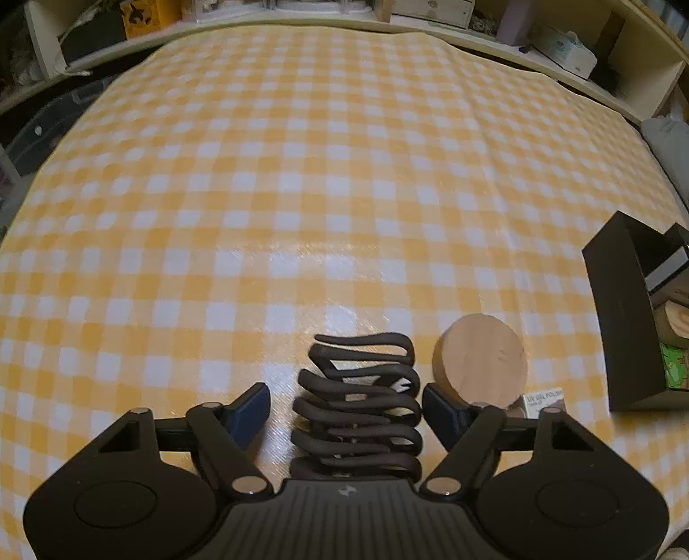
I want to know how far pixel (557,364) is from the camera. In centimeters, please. It's 20.0 centimeters away.
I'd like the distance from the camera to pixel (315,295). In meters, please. 0.199 meters from the camera.
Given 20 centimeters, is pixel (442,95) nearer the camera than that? No.
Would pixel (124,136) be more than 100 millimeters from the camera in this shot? Yes.
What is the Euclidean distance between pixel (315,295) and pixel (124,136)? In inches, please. I get 10.0 inches.
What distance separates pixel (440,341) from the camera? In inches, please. Depth: 7.6 inches.
